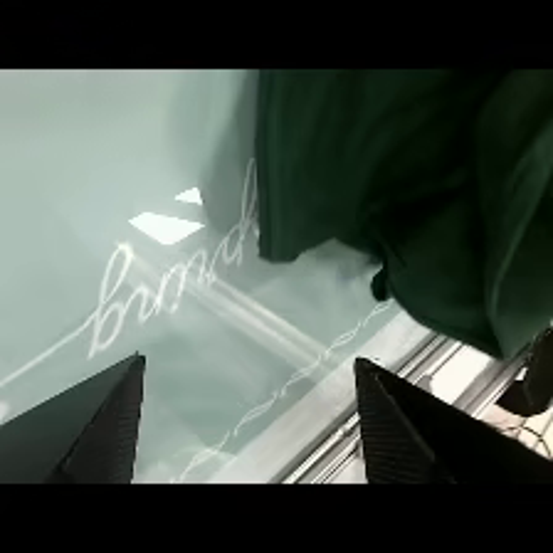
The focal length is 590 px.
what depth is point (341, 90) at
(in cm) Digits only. 23.6
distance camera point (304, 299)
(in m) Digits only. 0.305
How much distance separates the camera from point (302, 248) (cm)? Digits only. 26.8
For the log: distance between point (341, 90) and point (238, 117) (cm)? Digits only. 4.4
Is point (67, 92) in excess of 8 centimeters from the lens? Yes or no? Yes.
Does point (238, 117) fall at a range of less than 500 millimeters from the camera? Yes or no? Yes.
